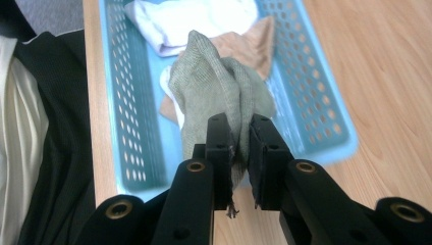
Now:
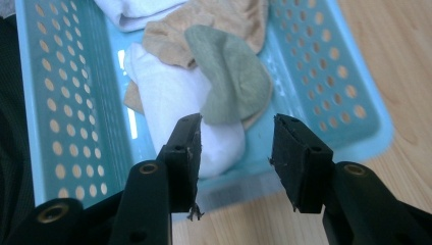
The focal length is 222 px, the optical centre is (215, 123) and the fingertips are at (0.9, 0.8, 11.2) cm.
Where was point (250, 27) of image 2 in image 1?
[259, 60]
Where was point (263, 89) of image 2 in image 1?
[268, 108]
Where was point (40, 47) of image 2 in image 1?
[114, 68]
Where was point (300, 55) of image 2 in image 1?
[296, 85]
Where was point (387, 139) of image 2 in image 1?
[354, 147]
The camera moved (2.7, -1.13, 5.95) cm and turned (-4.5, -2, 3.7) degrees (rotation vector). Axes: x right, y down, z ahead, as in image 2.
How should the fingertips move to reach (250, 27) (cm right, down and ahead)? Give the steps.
In image 1: (259, 60)
Lens distortion: small
With the camera's turn undone = (259, 60) rotated by (4.5, 2, -3.7) degrees = (264, 37)
Parallax in x = 264 - 250 = 14 px
Pixels from centre = 264 - 215 = 49 px
Depth = (focal length * move right - pixels from centre * move ahead) / parallax = (222 * 2.7 - 49 * 5.95) / 14 = (599.4 - 291.55) / 14 = 307.85 / 14 = 22.0 cm
Right of the camera = (x - centre x) * depth / focal length = (250 - 215) * 22.0 / 222 = 3.5 cm
Down from the camera = (y - centre y) * depth / focal length = (27 - 123) * 22.0 / 222 = -9.5 cm
Offset = (right, down, depth) - fingertips = (3.5, -9.5, 22.0) - (0.9, 0.8, 11.2) = (2.6, -10.3, 10.8) cm
Is that point where the fingertips would close? no
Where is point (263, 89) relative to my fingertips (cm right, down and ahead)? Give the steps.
In image 1: (268, 108)
Lens distortion: small
With the camera's turn undone = (268, 108) rotated by (4.5, 2, -3.7) degrees = (275, 86)
Parallax in x = 275 - 263 = 12 px
Pixels from centre = 275 - 215 = 60 px
Depth = (focal length * move right - pixels from centre * move ahead) / parallax = (222 * 2.7 - 60 * 5.95) / 12 = (599.4 - 357) / 12 = 242.4 / 12 = 20.2 cm
Right of the camera = (x - centre x) * depth / focal length = (263 - 215) * 20.2 / 222 = 4.4 cm
Down from the camera = (y - centre y) * depth / focal length = (89 - 123) * 20.2 / 222 = -3.1 cm
Offset = (right, down, depth) - fingertips = (4.4, -3.1, 20.2) - (0.9, 0.8, 11.2) = (3.5, -3.9, 9.0) cm
Is that point where the fingertips would close? no
